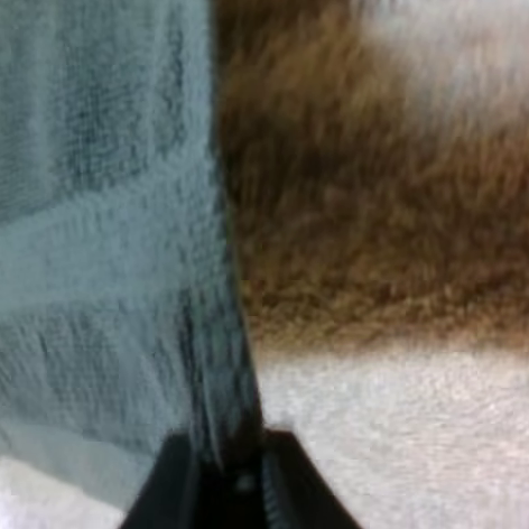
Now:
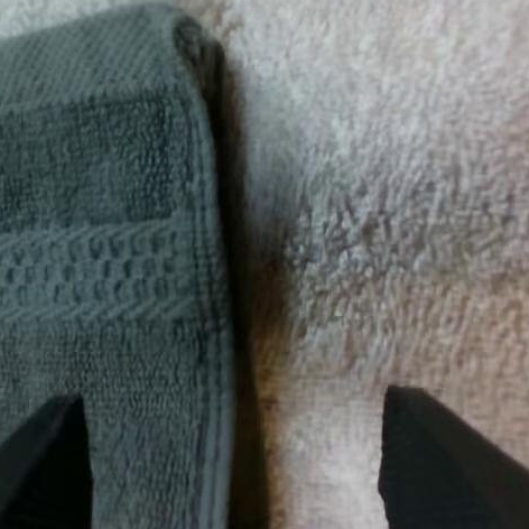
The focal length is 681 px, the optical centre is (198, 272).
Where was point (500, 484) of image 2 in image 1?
on the gripper
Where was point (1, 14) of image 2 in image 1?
out of view
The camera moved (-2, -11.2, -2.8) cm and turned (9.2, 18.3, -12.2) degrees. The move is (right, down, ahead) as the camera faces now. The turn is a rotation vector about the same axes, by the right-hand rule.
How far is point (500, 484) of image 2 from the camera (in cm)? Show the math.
Match in image 1: it moves with the camera, so can't triangulate
Depth by eye ≈ 8.3 cm
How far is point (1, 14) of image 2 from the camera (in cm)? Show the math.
Match in image 1: out of view, so can't triangulate
Depth by eye ≈ 19.0 cm
